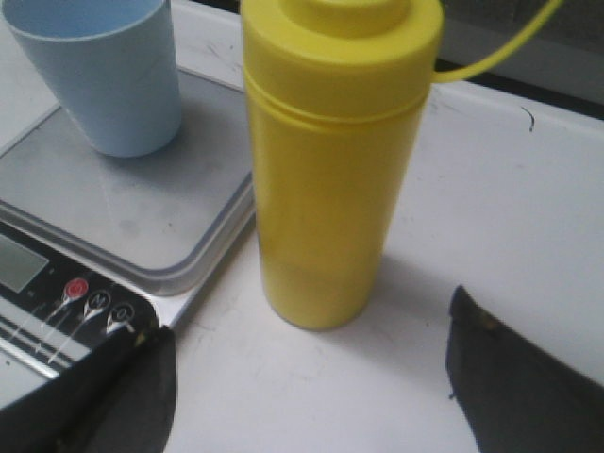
how far do I still have to push forward to be even with the bottle at pixel (335, 171) -> About 51 mm
Tell me whether the hand should shift up or down, as the wrist camera sees it, to point at the bottle at pixel (335, 171). -> Up
What's the lateral misalignment of the bottle at pixel (335, 171) relative to the jaws? -> Right 9 mm
